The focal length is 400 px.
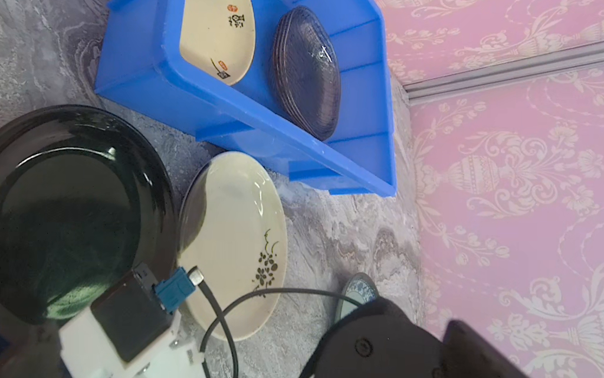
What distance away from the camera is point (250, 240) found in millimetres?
405

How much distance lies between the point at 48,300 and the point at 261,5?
36.1 cm

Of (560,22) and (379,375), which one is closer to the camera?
(379,375)

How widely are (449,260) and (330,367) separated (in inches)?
32.30

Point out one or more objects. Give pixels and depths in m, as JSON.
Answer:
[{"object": "black plate", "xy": [55, 221], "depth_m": 0.232}]

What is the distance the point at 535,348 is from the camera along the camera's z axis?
82.5cm

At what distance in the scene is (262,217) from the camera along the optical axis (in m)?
0.42

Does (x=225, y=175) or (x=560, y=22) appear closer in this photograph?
(x=225, y=175)

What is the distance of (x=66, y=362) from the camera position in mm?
179

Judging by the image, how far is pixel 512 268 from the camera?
86.4 cm

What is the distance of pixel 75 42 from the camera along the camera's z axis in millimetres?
251

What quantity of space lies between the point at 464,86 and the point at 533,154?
19.5 cm

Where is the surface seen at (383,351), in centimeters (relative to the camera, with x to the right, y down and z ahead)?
(2.8, 5.4, 16.2)

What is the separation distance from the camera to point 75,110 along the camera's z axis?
0.758 ft

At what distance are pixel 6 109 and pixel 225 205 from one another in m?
0.20

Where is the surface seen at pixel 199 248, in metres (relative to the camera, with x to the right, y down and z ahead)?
(-0.089, 0.045, 0.342)

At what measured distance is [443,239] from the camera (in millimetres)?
934

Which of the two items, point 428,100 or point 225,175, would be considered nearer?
point 225,175
